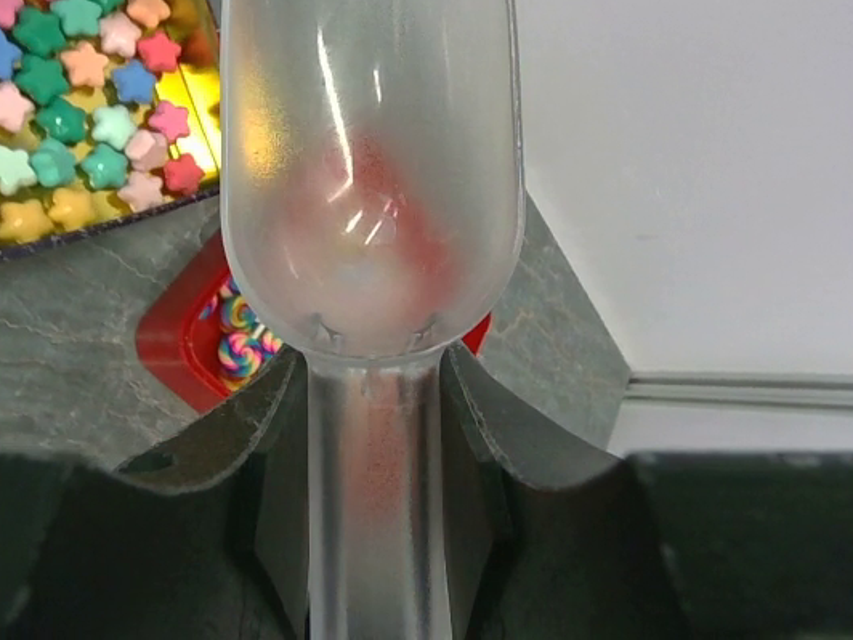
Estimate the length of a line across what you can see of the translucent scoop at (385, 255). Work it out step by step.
Actual size: about 5.9 cm
Edge pixels: (226, 255), (518, 255)
Size in pixels = 518 - 226 = 292 px
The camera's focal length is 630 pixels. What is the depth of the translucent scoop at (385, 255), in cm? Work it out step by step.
Distance = focal length * actual size / size in pixels = 630 * 5.9 / 292 = 12.7 cm
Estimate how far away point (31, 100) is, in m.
0.300
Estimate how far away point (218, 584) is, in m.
0.058
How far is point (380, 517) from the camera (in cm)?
11.4
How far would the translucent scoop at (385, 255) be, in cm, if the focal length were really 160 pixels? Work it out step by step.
Distance = focal length * actual size / size in pixels = 160 * 5.9 / 292 = 3.2 cm
